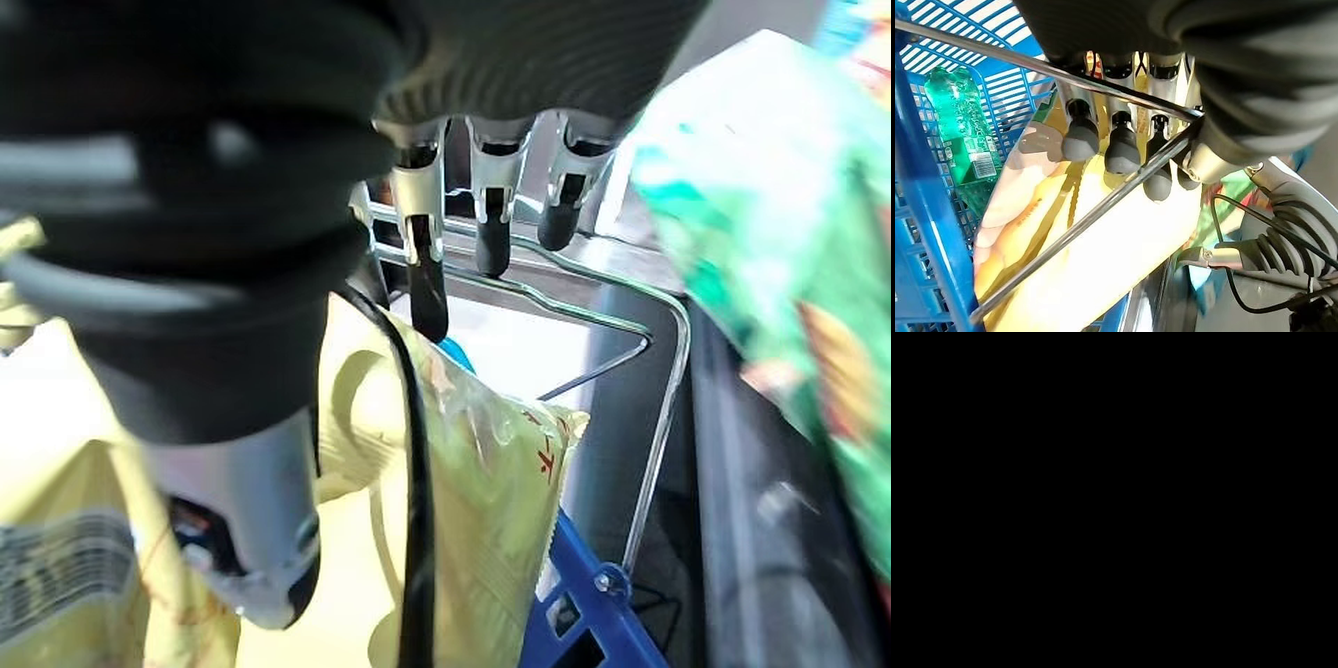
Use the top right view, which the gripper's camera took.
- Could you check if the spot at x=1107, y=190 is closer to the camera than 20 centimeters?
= yes
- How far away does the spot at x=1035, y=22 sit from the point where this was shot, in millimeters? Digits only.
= 71
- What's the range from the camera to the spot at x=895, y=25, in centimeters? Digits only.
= 10.3
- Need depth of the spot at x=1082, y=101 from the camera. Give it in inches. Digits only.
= 4.2
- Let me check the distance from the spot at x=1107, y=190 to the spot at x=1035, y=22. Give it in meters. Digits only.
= 0.101
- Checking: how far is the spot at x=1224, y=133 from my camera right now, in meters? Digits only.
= 0.068
